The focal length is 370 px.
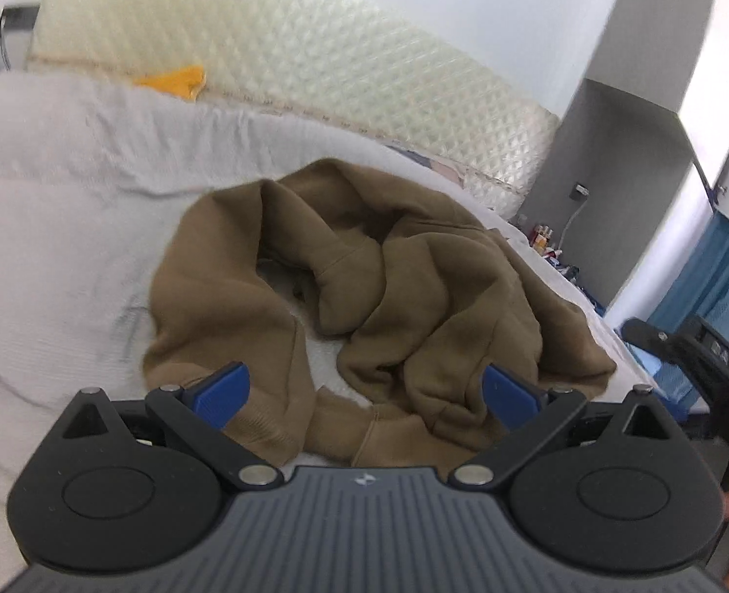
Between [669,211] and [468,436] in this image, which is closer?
[468,436]

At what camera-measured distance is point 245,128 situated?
62.0cm

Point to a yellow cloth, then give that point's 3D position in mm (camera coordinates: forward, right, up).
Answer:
(176, 78), at (702, -472, 536)

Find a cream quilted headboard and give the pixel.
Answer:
[318,66]

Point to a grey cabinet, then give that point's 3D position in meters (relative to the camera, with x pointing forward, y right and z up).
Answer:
[627,184], at (1.408, 1.313, 0.545)

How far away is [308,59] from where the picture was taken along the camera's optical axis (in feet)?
2.812

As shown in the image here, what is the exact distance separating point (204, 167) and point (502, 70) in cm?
120.6

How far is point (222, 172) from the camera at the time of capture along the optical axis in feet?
1.974

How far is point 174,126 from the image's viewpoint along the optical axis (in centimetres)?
55.8

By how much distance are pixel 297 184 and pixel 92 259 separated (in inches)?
12.74

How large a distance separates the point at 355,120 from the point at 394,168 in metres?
0.354

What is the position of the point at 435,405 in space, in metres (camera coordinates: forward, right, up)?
(0.336, 0.068, -0.104)

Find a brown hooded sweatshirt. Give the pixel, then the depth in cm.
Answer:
(367, 286), 42.9 cm

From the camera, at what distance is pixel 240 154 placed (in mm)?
619

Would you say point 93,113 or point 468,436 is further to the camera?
point 93,113

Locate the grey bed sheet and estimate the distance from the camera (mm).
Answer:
[64, 228], 359 mm

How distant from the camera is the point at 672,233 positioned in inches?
53.38

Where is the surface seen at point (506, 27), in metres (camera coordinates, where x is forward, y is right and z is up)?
(1.051, 0.552, 1.039)

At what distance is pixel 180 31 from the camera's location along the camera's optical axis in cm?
67.7

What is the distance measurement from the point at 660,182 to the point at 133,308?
196.5 cm

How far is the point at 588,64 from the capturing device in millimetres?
1194

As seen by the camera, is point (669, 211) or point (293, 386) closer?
point (293, 386)
